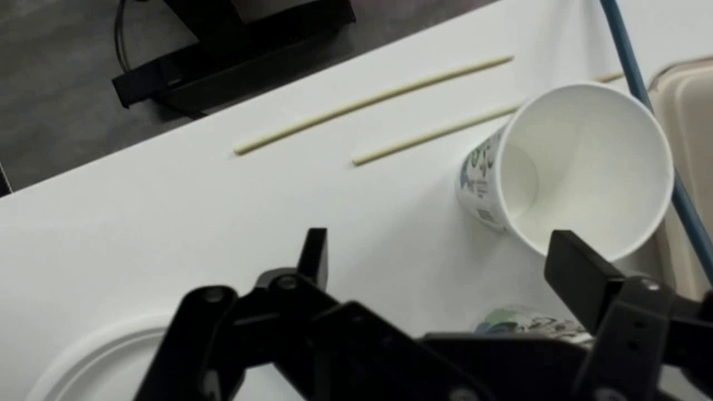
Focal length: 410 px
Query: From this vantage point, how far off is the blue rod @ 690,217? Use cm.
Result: About 23.3 cm
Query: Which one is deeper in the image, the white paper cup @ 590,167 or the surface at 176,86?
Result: The surface at 176,86
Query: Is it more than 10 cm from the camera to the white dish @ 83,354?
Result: Yep
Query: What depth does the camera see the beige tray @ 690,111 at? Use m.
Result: About 0.258 m
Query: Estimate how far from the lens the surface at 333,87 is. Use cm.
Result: About 30.0 cm
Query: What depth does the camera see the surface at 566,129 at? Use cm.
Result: About 24.6 cm
